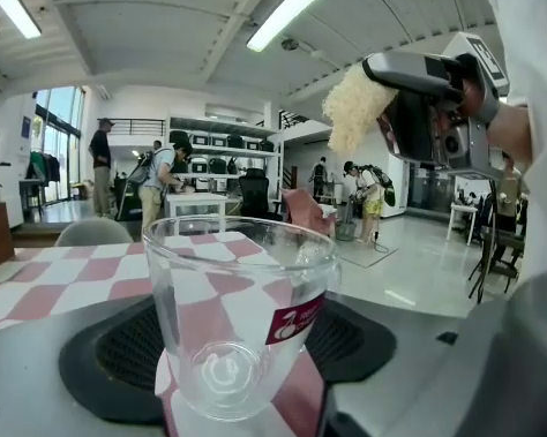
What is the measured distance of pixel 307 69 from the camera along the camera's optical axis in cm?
242.0

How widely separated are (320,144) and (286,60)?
3.981 metres

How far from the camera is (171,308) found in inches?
3.28

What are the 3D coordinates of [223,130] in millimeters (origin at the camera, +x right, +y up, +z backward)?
(-833, 1542, -2726)

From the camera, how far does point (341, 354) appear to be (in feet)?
0.352

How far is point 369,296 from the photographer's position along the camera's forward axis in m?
1.518

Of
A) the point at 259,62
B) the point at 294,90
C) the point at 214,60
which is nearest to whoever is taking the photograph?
the point at 214,60

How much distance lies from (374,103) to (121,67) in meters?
3.593

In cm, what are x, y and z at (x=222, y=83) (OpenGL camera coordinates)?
(-84.0, 248.9, -257.2)

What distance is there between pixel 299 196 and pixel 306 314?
7.189 feet

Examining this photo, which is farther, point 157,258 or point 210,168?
point 210,168

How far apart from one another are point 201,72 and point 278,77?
1402mm

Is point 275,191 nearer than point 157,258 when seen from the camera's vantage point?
No

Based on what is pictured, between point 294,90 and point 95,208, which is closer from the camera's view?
point 95,208

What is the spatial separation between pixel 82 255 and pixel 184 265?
0.355 m

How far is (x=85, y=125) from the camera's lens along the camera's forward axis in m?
3.573

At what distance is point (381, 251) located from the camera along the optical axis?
262.0 cm

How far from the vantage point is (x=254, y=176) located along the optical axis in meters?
2.638

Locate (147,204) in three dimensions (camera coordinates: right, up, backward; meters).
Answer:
(-1.335, 0.138, -1.539)

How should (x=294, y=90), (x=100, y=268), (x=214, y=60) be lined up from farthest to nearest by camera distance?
1. (x=294, y=90)
2. (x=214, y=60)
3. (x=100, y=268)

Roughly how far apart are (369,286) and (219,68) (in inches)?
146.98

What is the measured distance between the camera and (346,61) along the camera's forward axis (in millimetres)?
2107

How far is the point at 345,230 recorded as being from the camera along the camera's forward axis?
10.205 feet
